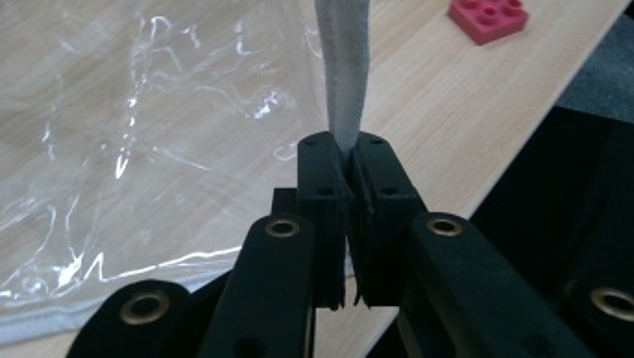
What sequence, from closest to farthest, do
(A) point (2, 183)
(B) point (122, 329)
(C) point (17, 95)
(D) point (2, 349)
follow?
(B) point (122, 329), (D) point (2, 349), (A) point (2, 183), (C) point (17, 95)

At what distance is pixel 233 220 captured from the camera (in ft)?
0.56

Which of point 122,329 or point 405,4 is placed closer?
point 122,329

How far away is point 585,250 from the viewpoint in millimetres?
218

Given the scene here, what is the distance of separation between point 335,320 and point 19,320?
117 millimetres

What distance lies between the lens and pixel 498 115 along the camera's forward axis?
0.20 m

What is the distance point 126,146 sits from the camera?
0.19 metres

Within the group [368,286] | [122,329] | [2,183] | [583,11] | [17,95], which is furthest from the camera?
[583,11]

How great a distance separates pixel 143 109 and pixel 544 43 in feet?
0.72

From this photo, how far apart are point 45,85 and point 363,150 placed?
20.2 centimetres

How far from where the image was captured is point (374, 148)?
104 mm

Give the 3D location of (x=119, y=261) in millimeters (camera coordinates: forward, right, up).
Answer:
(163, -81, -34)

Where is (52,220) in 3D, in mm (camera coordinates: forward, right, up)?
(173, -115, -18)

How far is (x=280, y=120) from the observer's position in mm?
199

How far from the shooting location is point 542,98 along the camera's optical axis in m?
0.20

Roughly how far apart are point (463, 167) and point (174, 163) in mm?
133

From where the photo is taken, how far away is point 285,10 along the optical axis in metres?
0.25

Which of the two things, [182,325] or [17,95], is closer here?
[182,325]

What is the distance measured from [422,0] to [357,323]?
199mm

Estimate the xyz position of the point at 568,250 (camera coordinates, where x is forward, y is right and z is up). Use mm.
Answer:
(218, 137, -39)

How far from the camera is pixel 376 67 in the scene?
0.713ft

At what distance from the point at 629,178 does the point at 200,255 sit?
25.4 cm

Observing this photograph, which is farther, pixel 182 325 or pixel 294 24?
pixel 294 24
